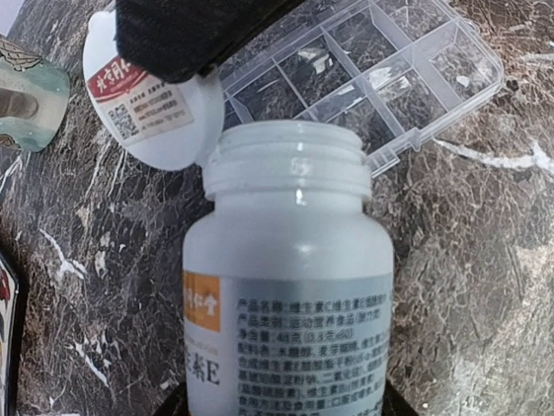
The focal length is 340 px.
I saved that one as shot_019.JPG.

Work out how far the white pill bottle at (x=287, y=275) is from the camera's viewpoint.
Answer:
Maybe 5.6 cm.
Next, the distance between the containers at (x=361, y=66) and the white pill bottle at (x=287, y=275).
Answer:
It's about 11.8 cm.
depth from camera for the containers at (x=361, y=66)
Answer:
14.0 cm.
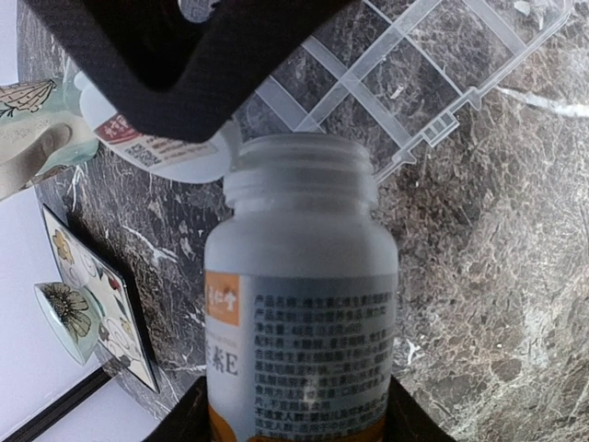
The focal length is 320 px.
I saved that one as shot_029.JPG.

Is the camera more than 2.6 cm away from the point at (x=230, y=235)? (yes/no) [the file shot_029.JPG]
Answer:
Yes
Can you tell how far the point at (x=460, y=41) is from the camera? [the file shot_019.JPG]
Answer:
12.4 cm or so.
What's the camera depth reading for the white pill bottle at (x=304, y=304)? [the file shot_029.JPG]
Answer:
Estimated at 5.6 cm.
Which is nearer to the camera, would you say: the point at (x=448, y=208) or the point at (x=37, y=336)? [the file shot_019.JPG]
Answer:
The closer one is the point at (x=448, y=208).
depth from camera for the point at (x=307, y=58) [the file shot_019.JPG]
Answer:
It's about 15.0 cm away.
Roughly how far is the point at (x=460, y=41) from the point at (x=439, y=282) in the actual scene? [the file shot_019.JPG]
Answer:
About 10.5 cm apart.
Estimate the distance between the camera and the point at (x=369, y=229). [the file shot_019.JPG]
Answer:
Roughly 6.4 cm from the viewpoint.
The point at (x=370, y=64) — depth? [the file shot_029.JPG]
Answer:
Maybe 10.2 cm.
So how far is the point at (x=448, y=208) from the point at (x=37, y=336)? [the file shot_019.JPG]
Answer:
That's roughly 29.3 cm.
